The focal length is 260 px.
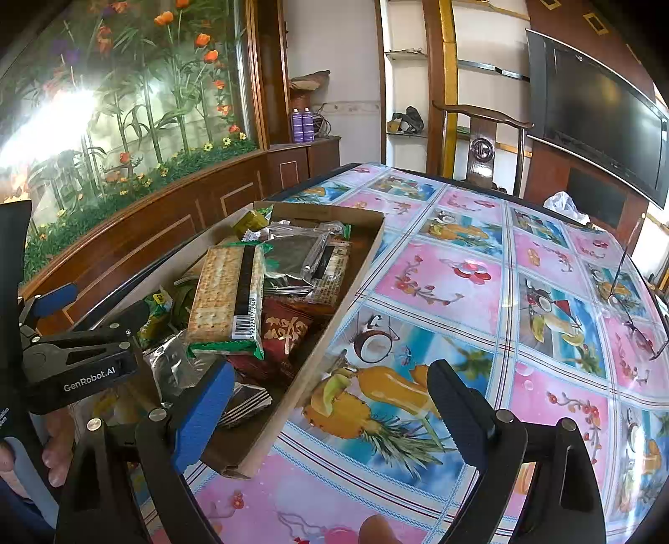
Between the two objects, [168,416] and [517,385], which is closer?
[168,416]

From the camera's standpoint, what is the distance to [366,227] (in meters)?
0.315

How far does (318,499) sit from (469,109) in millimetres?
1237

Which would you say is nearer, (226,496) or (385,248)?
(226,496)

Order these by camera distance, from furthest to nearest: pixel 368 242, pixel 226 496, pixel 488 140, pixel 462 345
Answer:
pixel 488 140 > pixel 368 242 > pixel 462 345 > pixel 226 496

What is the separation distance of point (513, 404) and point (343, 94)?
1854mm

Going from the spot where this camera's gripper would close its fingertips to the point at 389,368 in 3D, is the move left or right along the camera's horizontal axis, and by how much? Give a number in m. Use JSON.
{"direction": "right", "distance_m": 0.043}

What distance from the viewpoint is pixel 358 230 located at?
0.322m

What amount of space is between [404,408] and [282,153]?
1437 mm

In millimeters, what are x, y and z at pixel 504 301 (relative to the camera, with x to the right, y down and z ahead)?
(182, 13, 225)

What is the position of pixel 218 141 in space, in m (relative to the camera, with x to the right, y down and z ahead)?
(-0.552, -0.727, 1.026)

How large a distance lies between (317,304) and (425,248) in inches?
6.93

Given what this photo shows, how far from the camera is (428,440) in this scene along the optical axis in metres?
0.134

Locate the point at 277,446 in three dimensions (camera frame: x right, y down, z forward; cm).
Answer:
(-3.3, 10.0, 13.8)

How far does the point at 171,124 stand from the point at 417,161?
53.80 inches

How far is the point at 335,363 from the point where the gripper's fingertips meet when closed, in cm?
6.3

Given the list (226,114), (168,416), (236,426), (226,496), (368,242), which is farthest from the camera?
(226,114)

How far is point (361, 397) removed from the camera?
16.4 centimetres

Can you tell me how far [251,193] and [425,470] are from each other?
4.532 ft

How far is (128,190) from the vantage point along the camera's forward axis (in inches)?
27.46

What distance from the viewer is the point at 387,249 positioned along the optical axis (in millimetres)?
312

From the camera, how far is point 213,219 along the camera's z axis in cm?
109.0

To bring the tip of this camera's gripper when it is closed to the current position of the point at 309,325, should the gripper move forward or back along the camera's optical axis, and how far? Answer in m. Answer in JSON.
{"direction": "forward", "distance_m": 0.058}

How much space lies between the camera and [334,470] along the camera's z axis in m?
0.125

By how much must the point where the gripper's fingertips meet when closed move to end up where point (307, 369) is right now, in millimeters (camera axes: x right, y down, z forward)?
(-16, 13, 23)

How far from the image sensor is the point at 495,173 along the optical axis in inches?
47.31

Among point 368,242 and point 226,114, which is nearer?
point 368,242
